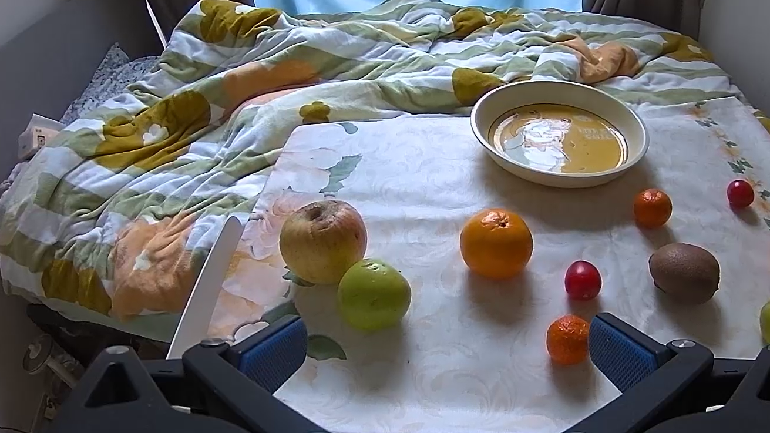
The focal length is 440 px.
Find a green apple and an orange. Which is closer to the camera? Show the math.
Green apple: at (374, 295), depth ~ 29.6 cm
Orange: at (494, 236), depth ~ 32.6 cm
Depths: 29.6 < 32.6
Closer: green apple
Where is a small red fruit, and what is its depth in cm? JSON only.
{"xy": [582, 279], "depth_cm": 32.0}
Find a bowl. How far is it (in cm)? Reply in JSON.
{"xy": [504, 98], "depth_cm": 51.1}
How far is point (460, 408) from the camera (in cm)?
27.2
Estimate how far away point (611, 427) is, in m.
0.064
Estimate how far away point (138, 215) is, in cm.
70.0
